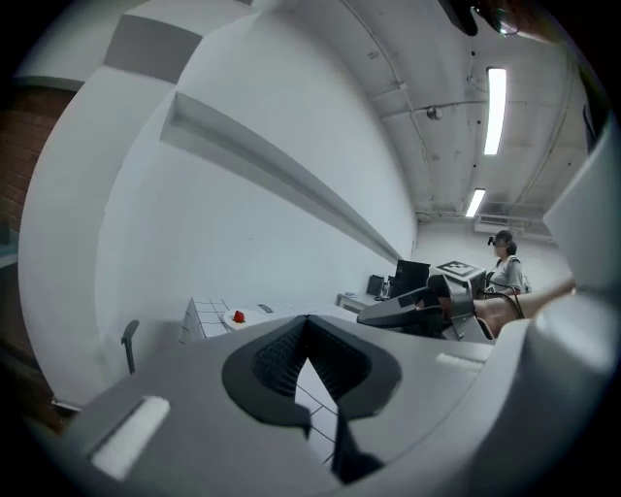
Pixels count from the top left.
which is nearer, the surface at [316, 272] or the surface at [396, 230] -> surface at [316, 272]
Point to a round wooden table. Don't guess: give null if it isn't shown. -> null
Assess if the table @ [199, 313] is at a larger distance from the camera than the surface at [179, 218]. Don't guess: give null if it isn't shown. -> No
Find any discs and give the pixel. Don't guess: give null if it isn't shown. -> null
